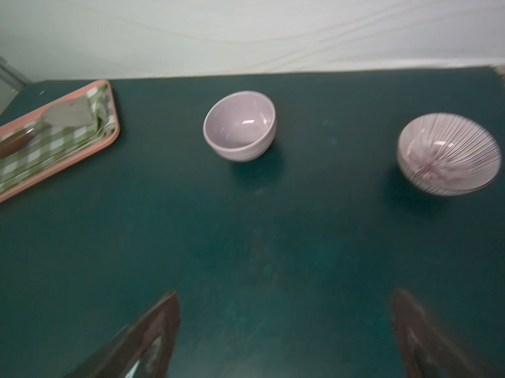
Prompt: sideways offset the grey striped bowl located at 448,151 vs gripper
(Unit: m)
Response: With respect to the gripper tips, the lateral displacement of the grey striped bowl located at 448,151 is 0.236 m right.

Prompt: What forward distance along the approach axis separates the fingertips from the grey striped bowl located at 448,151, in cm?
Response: The fingertips would come level with the grey striped bowl located at 448,151 after a forward move of 23.3 cm.

